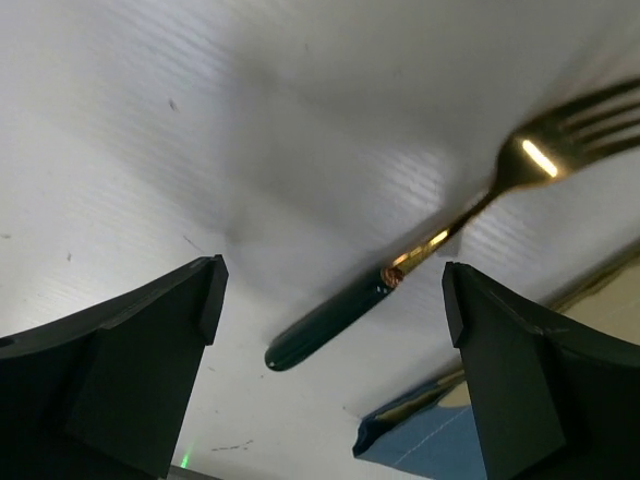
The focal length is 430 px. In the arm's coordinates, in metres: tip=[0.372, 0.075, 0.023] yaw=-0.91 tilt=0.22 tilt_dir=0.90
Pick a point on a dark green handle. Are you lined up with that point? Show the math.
Dark green handle: pixel (362, 295)
Going straight down, the gripper lands at: (333, 251)
Offset right in the picture: about 0.010 m
Offset up in the picture: about -0.021 m
Picture right, in the arm's axes = (cos(yaw), sin(yaw)) = (cos(-0.91), sin(-0.91)) = (0.614, -0.790)
Picture up, in the arm's axes = (-sin(yaw), cos(yaw)) = (0.790, 0.614)
Move = offset right * picture right + offset up * picture up = 0.010 * (0.614, -0.790) + (-0.021) * (0.790, 0.614) = (-0.010, -0.021) m
Goal = tip + move = (0.372, 0.075) + (-0.010, -0.021) = (0.362, 0.054) m
Length of the move = sqrt((-0.010)^2 + (-0.021)^2) = 0.023 m
Lined up (within 0.02 m)? 0.023 >= 0.02, so no
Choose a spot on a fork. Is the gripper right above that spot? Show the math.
Fork: pixel (565, 139)
Going straight down, the gripper lands at: (333, 251)
Offset right in the picture: about 0.066 m
Offset up in the picture: about 0.050 m
Picture right, in the arm's axes = (cos(yaw), sin(yaw)) = (cos(-0.91), sin(-0.91)) = (0.614, -0.790)
Picture up, in the arm's axes = (-sin(yaw), cos(yaw)) = (0.790, 0.614)
Move = offset right * picture right + offset up * picture up = 0.066 * (0.614, -0.790) + 0.050 * (0.790, 0.614) = (0.080, -0.021) m
Goal = tip + move = (0.372, 0.075) + (0.080, -0.021) = (0.452, 0.054) m
Length of the move = sqrt(0.080^2 + (-0.021)^2) = 0.083 m
Lined up (within 0.02 m)? 0.083 >= 0.02, so no
